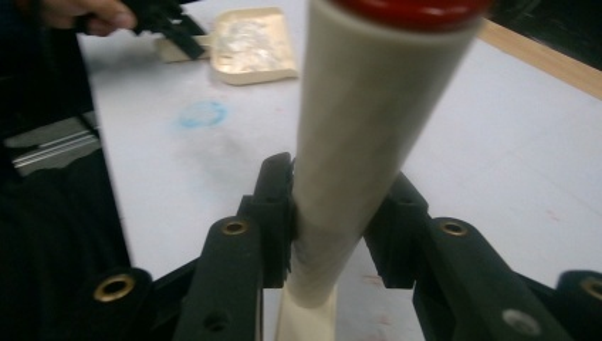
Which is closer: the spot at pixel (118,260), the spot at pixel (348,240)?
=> spot at pixel (348,240)
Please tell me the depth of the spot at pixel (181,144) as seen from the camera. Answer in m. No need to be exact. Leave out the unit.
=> 0.32
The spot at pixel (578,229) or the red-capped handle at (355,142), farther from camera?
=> spot at pixel (578,229)
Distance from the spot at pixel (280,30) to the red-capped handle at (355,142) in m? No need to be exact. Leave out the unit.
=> 0.43
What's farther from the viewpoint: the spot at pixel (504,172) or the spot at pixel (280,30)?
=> spot at pixel (280,30)
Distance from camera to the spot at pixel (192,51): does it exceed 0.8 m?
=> no
